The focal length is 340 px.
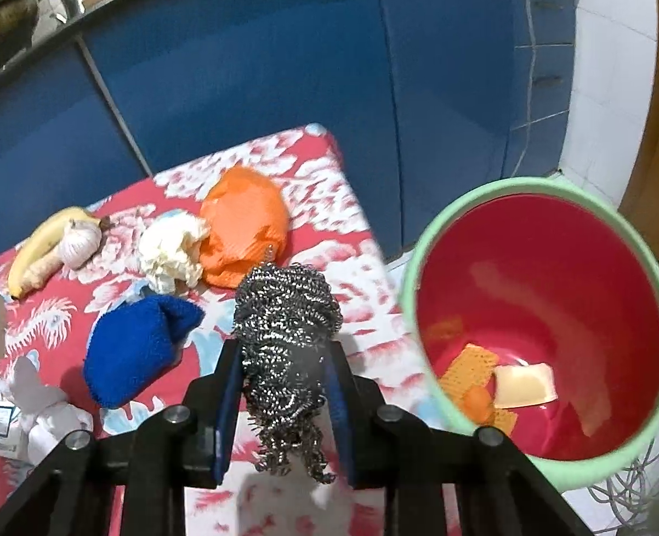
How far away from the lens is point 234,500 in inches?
5.36

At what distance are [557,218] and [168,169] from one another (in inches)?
21.24

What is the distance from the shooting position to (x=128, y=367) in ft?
0.571

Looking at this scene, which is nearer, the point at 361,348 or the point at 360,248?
the point at 361,348

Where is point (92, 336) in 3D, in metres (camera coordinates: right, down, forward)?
(-0.162, 0.049, 0.188)

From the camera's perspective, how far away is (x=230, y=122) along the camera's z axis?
0.484 meters

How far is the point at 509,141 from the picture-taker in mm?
802

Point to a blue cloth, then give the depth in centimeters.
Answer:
(138, 345), 17.7 centimeters

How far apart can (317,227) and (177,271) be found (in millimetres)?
108

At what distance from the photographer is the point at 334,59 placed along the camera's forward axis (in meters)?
0.482

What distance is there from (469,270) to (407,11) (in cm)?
47.7

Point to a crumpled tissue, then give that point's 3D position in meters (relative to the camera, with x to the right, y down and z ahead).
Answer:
(171, 251), at (-0.104, -0.011, 0.206)

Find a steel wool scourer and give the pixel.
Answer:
(287, 340)

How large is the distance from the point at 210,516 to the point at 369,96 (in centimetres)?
62.7

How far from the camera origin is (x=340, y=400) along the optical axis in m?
0.089

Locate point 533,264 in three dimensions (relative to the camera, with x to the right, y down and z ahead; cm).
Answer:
(21.6, -0.3, 30.8)

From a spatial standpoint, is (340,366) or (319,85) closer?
(340,366)

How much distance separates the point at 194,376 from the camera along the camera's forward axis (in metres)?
0.187

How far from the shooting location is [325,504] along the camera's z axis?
132mm

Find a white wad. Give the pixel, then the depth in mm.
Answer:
(40,406), 141 mm

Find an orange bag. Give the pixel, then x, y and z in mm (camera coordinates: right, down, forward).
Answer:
[243, 229], at (-56, -25, 214)

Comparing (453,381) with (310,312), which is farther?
(453,381)
